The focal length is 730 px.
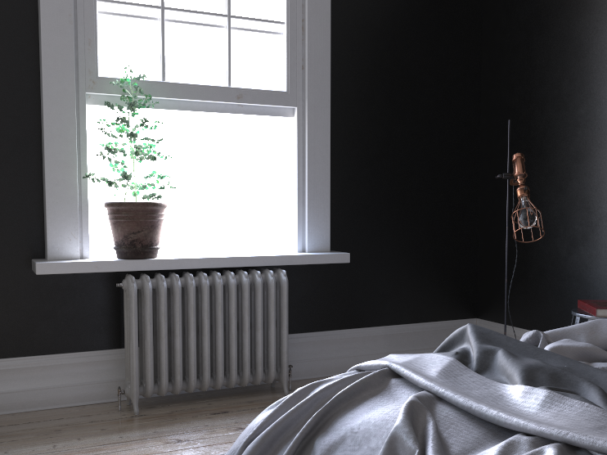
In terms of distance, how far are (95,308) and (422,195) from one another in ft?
8.27

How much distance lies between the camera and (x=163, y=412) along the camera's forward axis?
4.35 m

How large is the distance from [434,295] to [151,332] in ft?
7.58

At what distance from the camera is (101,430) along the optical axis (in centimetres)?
402

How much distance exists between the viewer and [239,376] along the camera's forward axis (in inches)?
184

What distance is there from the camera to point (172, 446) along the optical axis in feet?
12.2

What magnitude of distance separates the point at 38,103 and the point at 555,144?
11.0ft

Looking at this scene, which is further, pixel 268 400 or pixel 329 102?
pixel 329 102

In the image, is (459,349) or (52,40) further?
(52,40)

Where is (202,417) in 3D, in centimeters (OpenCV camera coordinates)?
(-59, 111, 424)

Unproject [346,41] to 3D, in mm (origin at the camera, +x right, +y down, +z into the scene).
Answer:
(309, -1326, 5232)

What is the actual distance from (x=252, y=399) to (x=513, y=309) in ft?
6.94

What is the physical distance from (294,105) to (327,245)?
0.98 metres

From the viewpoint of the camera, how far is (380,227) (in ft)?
17.7

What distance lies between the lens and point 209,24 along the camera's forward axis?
474 centimetres

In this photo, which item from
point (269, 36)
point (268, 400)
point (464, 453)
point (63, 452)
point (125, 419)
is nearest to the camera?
point (464, 453)

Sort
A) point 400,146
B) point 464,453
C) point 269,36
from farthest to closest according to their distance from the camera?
point 400,146 > point 269,36 > point 464,453

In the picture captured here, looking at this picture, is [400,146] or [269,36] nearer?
[269,36]

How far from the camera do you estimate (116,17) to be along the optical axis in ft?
14.8

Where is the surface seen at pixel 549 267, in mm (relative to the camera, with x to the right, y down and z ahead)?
(1737, 279, 5029)

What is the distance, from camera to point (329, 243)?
5.07 meters

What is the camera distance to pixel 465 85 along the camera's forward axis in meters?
5.67

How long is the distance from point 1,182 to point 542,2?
3.76 metres
